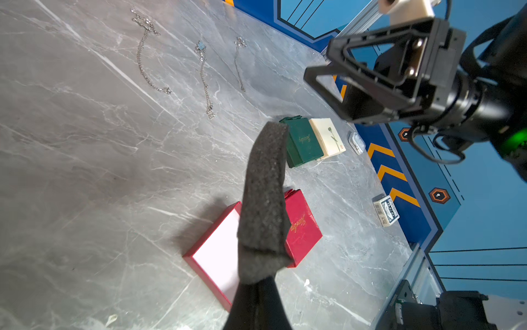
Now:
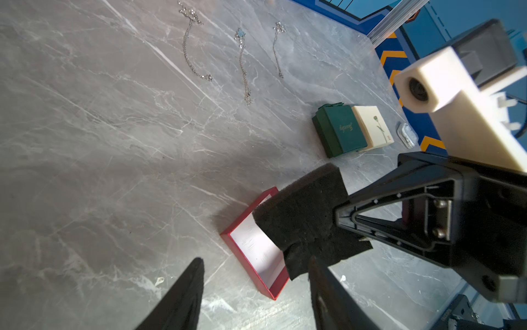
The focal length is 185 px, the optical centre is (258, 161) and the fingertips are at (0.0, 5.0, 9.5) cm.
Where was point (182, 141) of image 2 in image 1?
[137, 159]
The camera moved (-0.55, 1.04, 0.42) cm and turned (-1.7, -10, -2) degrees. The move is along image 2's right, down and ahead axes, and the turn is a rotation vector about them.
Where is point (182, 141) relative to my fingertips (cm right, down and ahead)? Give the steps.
Match in image 1: (137, 159)
Lens distortion: small, but non-square pixels can throw off triangulation
Estimated depth ≈ 23.0 cm
Right of the camera ≈ -9.4 cm
Down from the camera ≈ -2.3 cm
Offset = (right, down, depth) - fingertips = (-9.4, -2.3, 23.0) - (0.0, 5.0, 9.5) = (-9.4, -7.3, 13.5) cm
Would the fingertips close on that exact spot? no
